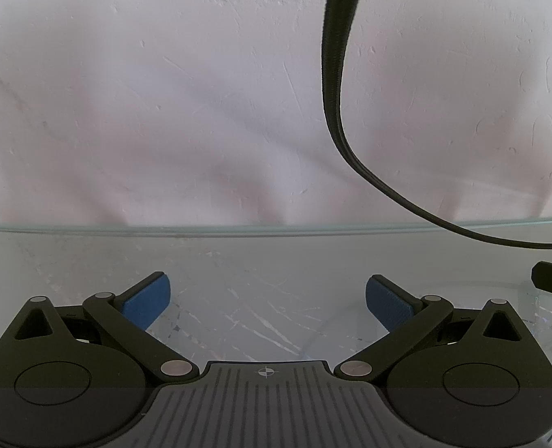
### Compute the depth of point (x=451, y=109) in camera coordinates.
The camera is separated from point (x=451, y=109) by 10.7 inches.

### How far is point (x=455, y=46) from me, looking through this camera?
Point (x=455, y=46) lies at roughly 9.0 inches from the camera.

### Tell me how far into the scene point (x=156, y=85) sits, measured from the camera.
Point (x=156, y=85) sits 9.6 inches from the camera.

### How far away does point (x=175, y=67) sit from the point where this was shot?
Point (x=175, y=67) has a depth from the camera of 9.2 inches.

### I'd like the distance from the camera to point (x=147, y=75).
The range from the camera to point (x=147, y=75) is 9.3 inches.

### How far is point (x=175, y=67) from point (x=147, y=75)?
Point (x=147, y=75) lies at a distance from point (x=175, y=67) of about 1.2 inches.

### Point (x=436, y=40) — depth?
Relative to the camera, point (x=436, y=40) sits at a depth of 9.0 inches.

